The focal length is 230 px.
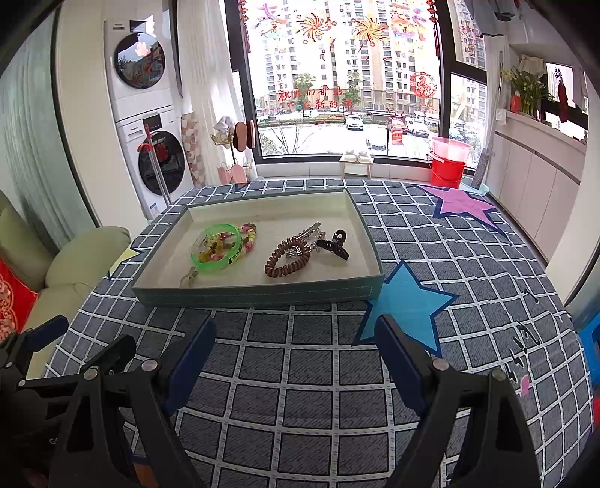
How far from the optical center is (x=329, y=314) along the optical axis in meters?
0.224

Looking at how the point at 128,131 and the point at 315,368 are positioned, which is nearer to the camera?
the point at 315,368

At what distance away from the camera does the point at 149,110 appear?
1.133 metres

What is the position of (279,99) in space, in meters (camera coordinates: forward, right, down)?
(1.695, -0.120, -1.380)

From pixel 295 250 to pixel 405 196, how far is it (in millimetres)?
276

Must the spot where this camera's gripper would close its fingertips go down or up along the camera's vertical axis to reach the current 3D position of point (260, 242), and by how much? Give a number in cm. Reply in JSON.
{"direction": "up", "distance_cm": 5.6}

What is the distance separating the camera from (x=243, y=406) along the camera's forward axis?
156 mm

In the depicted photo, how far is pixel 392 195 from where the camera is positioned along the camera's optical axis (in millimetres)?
416

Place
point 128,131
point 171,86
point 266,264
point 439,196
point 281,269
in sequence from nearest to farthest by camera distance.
point 281,269 → point 266,264 → point 439,196 → point 128,131 → point 171,86

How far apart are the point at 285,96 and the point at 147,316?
2.054 m

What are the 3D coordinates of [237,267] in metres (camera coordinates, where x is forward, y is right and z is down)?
(0.288, -0.071, 0.014)

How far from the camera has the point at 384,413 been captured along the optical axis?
0.140 m

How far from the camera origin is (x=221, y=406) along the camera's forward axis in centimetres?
15.6

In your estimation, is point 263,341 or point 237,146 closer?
point 263,341

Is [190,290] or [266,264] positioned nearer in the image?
[190,290]

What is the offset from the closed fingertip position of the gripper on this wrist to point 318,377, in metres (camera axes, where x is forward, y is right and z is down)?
(0.044, 0.020, 0.065)

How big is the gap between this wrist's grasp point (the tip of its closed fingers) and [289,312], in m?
0.105

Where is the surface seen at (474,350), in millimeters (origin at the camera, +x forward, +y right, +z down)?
(161, 178, 92)

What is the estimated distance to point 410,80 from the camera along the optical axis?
1330 mm

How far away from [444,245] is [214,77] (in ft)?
6.930

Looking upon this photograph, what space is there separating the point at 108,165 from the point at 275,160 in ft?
5.010

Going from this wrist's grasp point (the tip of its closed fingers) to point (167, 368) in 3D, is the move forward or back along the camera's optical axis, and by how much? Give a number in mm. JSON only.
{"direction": "back", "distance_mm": 65}

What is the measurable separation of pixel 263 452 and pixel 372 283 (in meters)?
0.180

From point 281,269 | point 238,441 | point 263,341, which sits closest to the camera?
point 238,441

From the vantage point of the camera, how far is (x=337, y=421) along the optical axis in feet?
0.462

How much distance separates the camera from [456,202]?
1.248 feet

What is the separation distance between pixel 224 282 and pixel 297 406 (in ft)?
0.550
